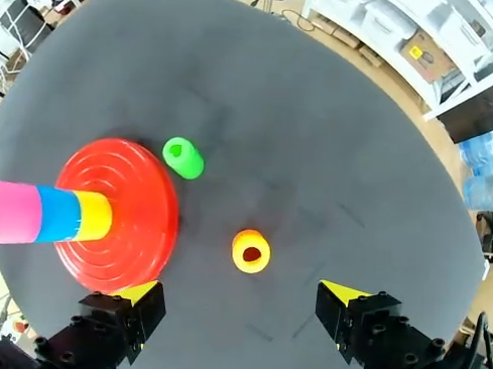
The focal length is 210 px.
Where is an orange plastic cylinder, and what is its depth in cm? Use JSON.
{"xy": [250, 247], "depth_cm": 15.9}
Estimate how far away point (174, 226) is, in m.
0.200
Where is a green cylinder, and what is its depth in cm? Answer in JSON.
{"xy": [182, 156], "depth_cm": 15.6}
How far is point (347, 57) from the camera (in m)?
0.983
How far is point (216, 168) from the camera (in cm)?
20.7
